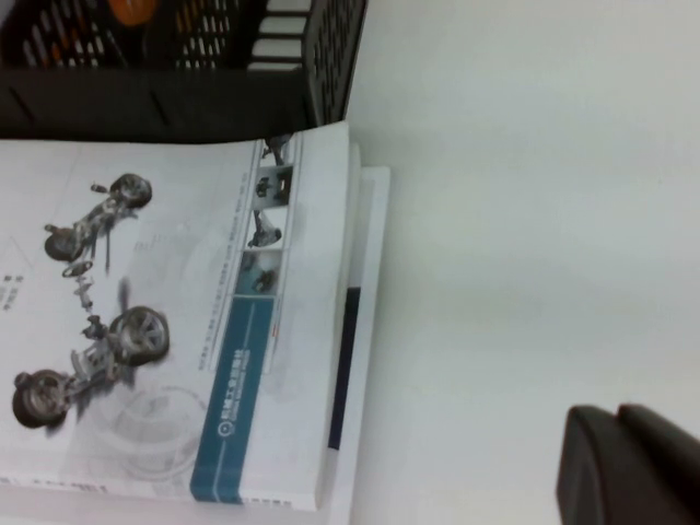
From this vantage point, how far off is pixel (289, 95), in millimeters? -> Around 345 mm
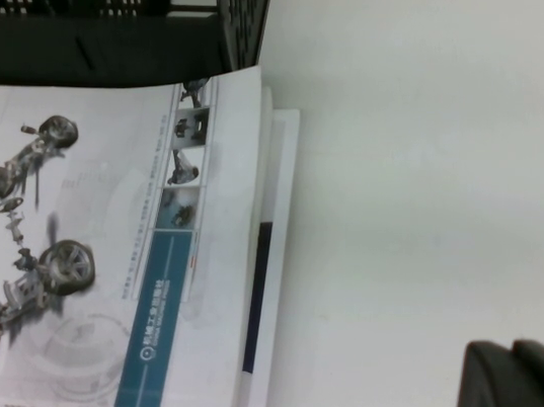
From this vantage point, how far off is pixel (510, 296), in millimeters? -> Around 334 mm
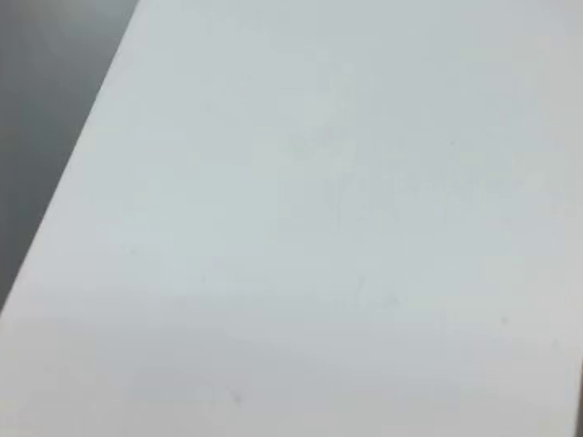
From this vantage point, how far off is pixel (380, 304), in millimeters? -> Around 350 mm
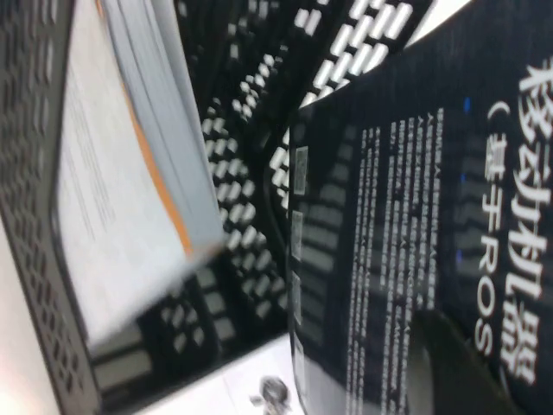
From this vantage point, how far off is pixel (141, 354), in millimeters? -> Around 393 mm
